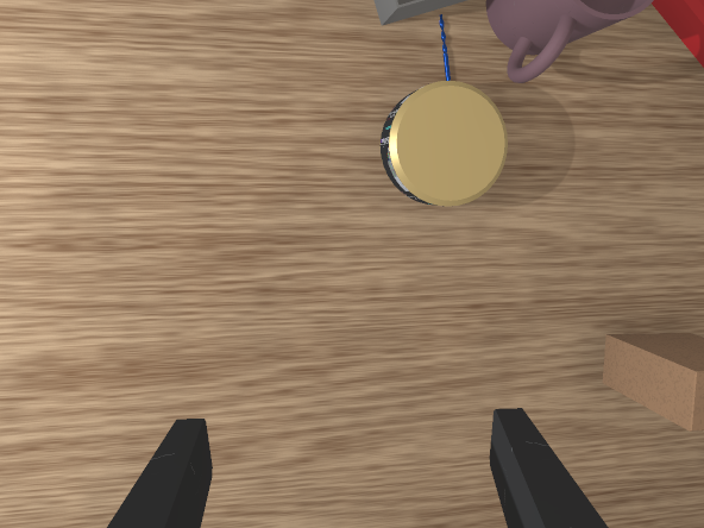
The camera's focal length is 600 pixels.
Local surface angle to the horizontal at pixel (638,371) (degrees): 90
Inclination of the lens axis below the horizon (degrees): 77
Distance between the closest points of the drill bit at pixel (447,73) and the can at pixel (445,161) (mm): 3
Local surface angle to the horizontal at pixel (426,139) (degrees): 0
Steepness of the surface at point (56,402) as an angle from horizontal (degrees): 0
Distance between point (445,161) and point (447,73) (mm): 72
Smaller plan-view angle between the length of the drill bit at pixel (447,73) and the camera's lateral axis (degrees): 82
